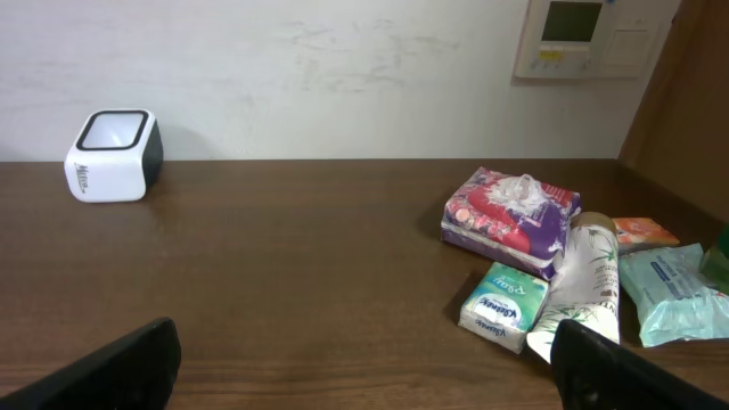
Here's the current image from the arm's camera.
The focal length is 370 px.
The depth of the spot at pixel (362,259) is 39.9 cm.
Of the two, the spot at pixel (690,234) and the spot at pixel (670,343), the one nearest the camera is the spot at pixel (670,343).
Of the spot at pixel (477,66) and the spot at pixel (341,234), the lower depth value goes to the spot at pixel (341,234).
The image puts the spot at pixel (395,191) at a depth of 53.4 cm.
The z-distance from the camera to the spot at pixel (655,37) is 58.3 cm.
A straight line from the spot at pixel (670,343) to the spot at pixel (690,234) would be 23.3 cm long.
